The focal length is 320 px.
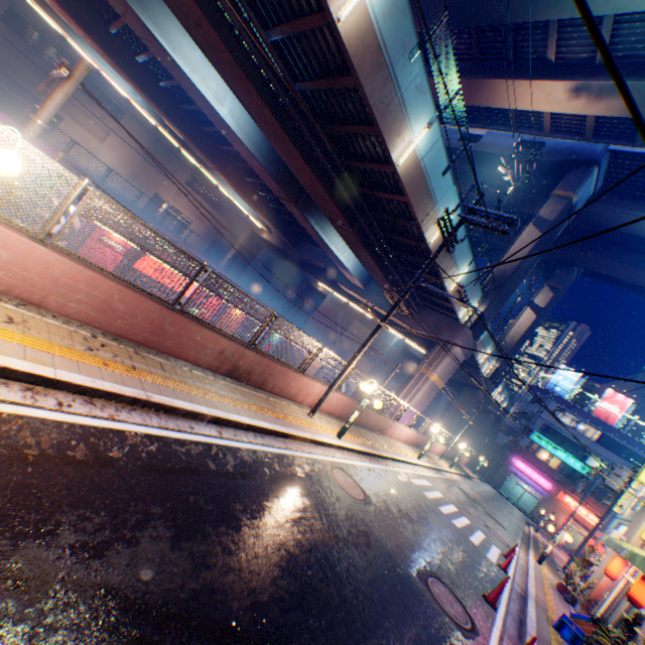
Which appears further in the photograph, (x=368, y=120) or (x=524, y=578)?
(x=524, y=578)

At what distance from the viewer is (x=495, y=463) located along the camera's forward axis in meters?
46.3

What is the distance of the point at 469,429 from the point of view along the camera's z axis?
45.7 m

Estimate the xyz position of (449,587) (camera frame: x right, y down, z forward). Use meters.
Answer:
(3.01, 6.25, 7.62)

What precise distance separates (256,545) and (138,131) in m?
49.5

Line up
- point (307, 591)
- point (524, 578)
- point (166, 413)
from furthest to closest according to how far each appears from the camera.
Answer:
point (524, 578), point (166, 413), point (307, 591)

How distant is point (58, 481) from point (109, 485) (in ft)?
1.71

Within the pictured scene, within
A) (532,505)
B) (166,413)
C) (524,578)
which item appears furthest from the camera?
(532,505)

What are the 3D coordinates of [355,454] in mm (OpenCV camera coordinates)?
(1215, 4878, 11961)

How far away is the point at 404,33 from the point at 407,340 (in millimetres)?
21042

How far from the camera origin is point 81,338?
5680mm

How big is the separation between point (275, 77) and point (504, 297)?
22025 millimetres

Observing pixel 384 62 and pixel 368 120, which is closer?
pixel 384 62

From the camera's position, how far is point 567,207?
24.3m

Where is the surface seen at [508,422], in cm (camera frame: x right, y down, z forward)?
(2818, 1520, 4888)

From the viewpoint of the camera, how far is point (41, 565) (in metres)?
2.67

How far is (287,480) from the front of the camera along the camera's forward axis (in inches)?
267

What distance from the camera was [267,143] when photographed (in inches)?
701

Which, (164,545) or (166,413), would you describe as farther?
(166,413)

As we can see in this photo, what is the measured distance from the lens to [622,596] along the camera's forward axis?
1170 cm

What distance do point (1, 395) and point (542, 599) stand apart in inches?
646

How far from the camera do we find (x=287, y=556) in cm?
476

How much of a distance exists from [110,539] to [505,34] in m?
29.7
